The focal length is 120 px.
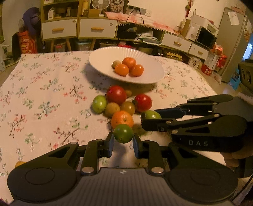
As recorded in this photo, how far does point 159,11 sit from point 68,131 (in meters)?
1.629

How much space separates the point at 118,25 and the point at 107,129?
1.118 metres

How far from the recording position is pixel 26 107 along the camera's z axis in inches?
7.33

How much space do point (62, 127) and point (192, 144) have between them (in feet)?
0.624

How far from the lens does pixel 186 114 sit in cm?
16.8

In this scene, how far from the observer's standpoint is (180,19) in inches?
44.97

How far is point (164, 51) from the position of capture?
4.204ft

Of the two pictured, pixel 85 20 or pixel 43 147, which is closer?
pixel 43 147

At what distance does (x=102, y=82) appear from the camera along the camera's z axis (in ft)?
0.913

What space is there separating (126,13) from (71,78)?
1283 millimetres

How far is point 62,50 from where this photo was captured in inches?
39.81

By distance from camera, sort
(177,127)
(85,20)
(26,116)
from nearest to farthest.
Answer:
(177,127) < (26,116) < (85,20)

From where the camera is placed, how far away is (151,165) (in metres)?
0.066

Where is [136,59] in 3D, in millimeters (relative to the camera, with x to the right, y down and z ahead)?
(43, -157, 358)

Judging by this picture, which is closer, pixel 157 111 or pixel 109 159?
pixel 109 159

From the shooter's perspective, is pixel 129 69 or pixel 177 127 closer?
pixel 177 127

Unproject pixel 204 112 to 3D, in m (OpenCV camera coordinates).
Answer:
(0.122, 0.006, 0.148)

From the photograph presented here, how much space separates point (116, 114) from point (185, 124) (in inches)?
4.26

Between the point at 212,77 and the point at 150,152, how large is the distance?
213.5 centimetres

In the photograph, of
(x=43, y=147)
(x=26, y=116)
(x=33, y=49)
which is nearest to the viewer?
(x=43, y=147)

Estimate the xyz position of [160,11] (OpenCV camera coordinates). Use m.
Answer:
(0.483, -1.231, 1.050)

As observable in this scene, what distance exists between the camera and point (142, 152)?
3.94 inches

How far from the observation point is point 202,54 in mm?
1334
